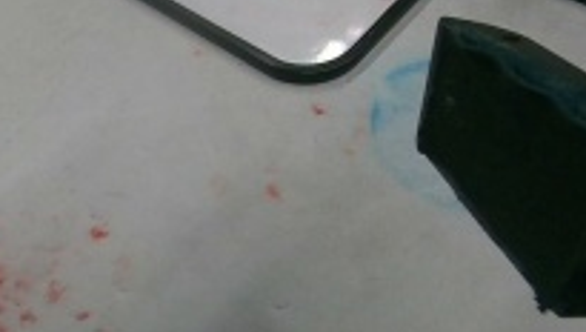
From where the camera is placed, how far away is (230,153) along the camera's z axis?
16.8 centimetres

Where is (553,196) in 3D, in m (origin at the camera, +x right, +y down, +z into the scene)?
(0.033, 0.003, 0.088)

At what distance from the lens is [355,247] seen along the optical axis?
0.513 feet

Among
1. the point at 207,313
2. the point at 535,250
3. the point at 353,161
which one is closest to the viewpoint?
the point at 535,250

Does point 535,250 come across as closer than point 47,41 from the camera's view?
Yes

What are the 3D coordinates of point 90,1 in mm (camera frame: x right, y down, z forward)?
(-68, -55, 198)

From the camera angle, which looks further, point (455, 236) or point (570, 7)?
point (570, 7)

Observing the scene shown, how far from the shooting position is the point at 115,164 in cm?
16.4

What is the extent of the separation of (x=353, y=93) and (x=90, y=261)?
8.6 centimetres

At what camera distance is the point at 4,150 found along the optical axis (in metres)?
0.164

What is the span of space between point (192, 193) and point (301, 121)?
37 mm

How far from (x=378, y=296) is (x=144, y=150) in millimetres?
70

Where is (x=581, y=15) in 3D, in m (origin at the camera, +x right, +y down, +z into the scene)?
(0.085, -0.046, 0.202)

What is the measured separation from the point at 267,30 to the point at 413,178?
0.062 meters

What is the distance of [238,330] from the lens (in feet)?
0.470

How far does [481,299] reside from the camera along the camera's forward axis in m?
0.152

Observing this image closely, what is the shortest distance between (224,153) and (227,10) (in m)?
0.052

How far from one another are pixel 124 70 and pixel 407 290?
0.325ft

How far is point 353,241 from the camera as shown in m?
0.157

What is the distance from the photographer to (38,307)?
0.465ft

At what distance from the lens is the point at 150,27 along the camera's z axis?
19.2 centimetres

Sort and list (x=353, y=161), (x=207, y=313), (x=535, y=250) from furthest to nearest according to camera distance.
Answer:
(x=353, y=161) → (x=207, y=313) → (x=535, y=250)

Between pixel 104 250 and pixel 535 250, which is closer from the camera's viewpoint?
pixel 535 250
